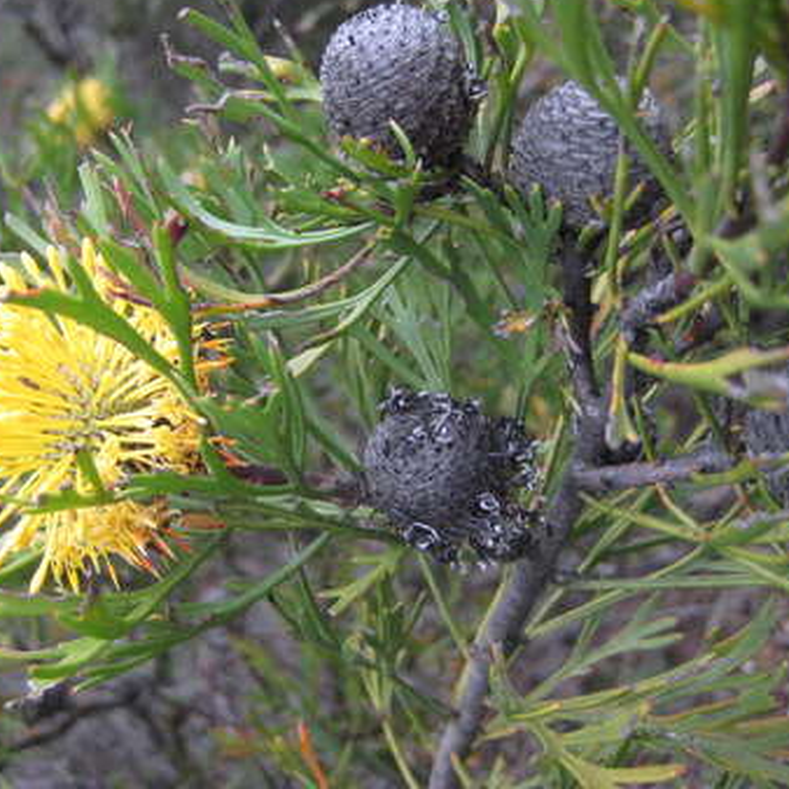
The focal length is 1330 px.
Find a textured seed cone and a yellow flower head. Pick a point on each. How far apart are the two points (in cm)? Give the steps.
Textured seed cone: pixel (451, 477), depth ~ 16.2 cm
Yellow flower head: pixel (59, 419), depth ~ 15.7 cm
Gap across the image ~ 4.8 cm
Depth gap = 16.2 - 15.7 = 0.5 cm
Total distance = sqrt(gap across the image**2 + depth gap**2) = sqrt(4.8**2 + 0.5**2) = 4.8 cm
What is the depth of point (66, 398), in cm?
16.0
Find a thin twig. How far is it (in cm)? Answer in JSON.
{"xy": [668, 470], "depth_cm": 15.1}
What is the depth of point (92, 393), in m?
0.16
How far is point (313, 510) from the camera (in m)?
0.17
